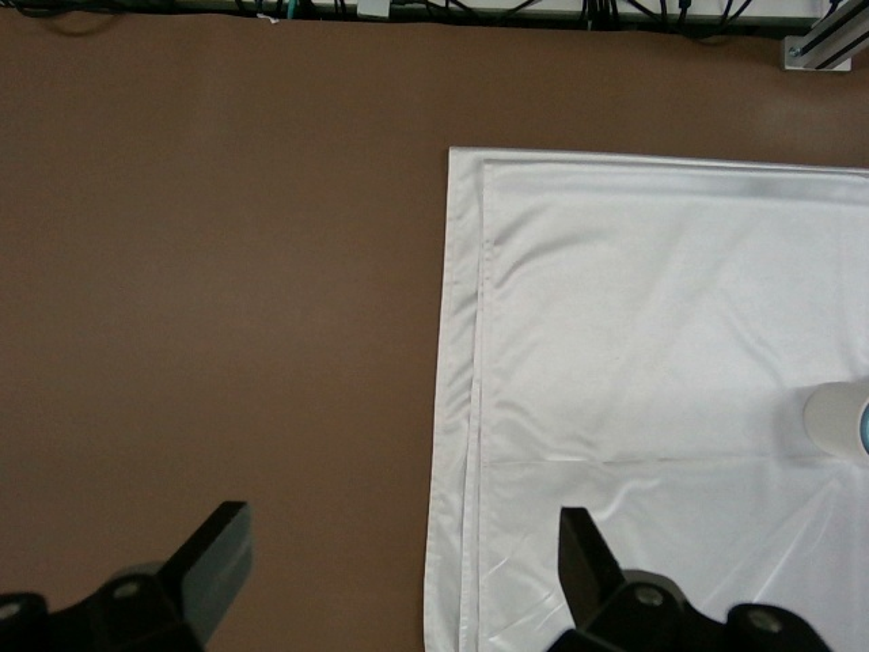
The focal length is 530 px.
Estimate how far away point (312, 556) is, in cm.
60.8
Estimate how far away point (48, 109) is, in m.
0.62
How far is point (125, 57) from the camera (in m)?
0.62
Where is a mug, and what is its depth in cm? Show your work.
Location: (839, 423)
Endpoints: (835, 382), (835, 455)
Size in pixels = 455 - 382 = 73 px
True size ≈ 8.3 cm
Depth = focal length · true size / size in pixels = 530 · 8.3 / 73 = 60.3 cm
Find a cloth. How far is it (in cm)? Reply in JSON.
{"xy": [652, 341], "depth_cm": 62.2}
